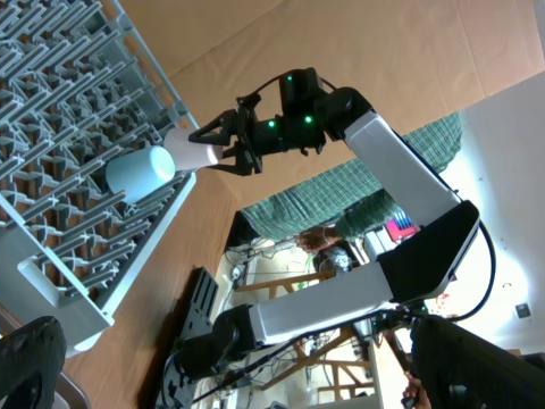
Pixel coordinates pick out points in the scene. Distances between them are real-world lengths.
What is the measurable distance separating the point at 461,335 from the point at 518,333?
5.76 meters

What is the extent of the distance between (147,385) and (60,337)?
0.49m

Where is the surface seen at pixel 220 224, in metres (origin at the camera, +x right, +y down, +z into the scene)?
(-0.130, 0.049, 0.910)

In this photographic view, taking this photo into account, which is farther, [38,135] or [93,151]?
[93,151]

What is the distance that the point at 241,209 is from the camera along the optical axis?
45.05 inches

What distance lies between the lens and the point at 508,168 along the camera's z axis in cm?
385.6

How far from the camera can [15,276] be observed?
35.5 centimetres

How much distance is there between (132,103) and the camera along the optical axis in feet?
2.35

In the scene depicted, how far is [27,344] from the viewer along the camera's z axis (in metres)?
0.08

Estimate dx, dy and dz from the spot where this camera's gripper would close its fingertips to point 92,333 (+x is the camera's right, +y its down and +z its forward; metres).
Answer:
(-0.187, 0.106, 0.289)

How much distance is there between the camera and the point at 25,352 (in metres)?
0.07

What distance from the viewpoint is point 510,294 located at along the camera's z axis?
4532 millimetres

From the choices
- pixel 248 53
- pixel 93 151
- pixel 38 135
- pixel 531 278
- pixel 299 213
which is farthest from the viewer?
pixel 531 278

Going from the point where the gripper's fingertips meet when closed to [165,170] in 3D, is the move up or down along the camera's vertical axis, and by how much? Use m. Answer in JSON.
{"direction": "up", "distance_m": 0.084}

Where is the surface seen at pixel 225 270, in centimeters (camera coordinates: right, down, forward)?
(-32.2, 44.5, 246.0)

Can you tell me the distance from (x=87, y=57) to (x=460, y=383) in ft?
2.48

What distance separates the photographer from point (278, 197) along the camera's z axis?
113.6 cm

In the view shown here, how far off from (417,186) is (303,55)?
494 mm

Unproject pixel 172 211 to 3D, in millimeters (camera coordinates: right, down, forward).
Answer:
(-189, 14, 675)

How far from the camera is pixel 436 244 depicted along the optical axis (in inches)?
17.42

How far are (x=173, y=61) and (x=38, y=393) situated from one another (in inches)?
35.46

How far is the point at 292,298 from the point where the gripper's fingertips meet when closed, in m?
0.43

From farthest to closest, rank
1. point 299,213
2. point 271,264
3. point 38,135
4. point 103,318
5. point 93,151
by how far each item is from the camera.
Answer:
point 271,264 > point 299,213 > point 93,151 > point 38,135 > point 103,318

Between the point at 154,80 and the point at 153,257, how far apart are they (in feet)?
1.16

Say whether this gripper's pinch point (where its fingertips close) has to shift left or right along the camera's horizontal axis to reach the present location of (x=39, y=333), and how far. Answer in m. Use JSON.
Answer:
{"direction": "left", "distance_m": 0.045}

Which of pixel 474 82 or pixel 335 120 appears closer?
pixel 335 120

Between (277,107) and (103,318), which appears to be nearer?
(103,318)
